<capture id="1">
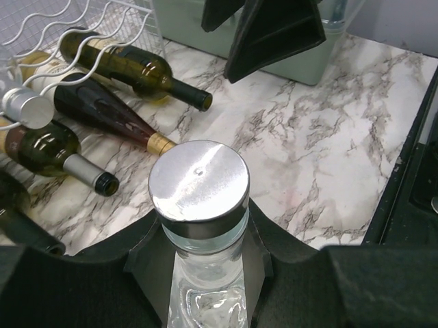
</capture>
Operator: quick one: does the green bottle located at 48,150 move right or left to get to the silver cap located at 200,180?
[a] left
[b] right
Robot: [b] right
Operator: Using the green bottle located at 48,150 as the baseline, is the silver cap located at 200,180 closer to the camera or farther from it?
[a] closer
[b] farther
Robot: [a] closer
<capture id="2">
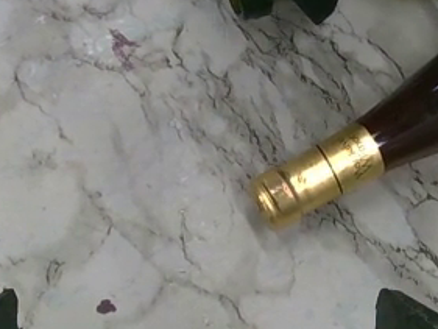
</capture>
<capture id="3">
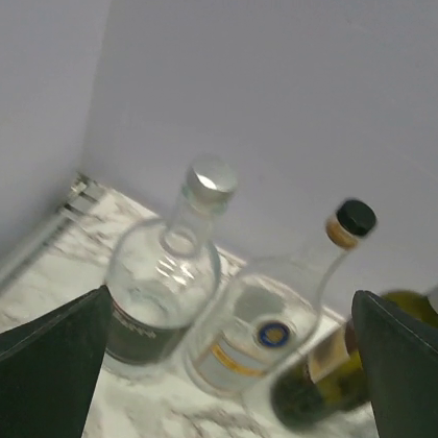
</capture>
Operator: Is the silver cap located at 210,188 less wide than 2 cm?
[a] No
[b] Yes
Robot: [a] No
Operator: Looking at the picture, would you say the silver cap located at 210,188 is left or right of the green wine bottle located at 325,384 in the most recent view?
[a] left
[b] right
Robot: [a] left
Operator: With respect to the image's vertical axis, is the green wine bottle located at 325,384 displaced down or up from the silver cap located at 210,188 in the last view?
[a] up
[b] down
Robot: [b] down
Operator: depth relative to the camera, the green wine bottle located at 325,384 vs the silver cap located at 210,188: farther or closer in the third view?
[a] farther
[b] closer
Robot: [a] farther
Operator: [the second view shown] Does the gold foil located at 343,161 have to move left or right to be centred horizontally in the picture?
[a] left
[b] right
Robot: [a] left
